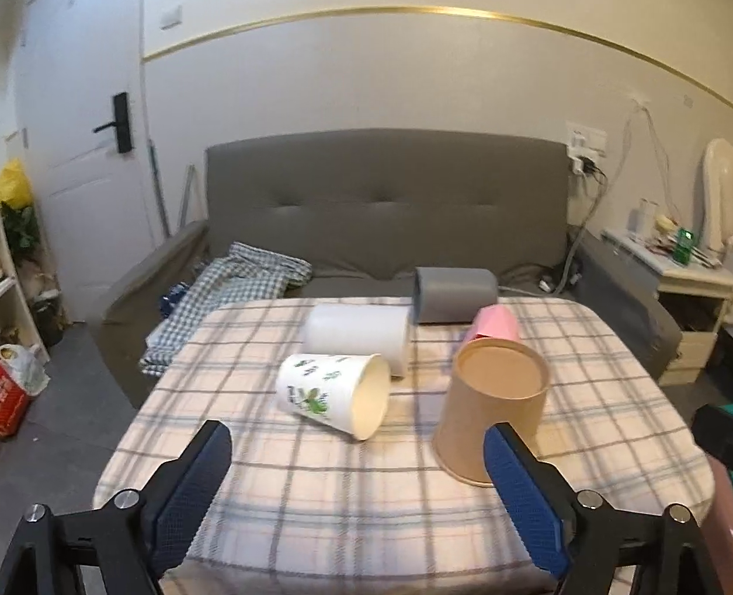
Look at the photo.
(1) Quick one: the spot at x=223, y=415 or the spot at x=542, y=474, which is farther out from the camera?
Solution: The spot at x=223, y=415.
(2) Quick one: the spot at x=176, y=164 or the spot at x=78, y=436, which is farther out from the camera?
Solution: The spot at x=176, y=164.
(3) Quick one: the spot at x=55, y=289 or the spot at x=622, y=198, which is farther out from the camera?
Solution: The spot at x=55, y=289.
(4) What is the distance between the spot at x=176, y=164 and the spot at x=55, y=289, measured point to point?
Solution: Approx. 109.6 cm.
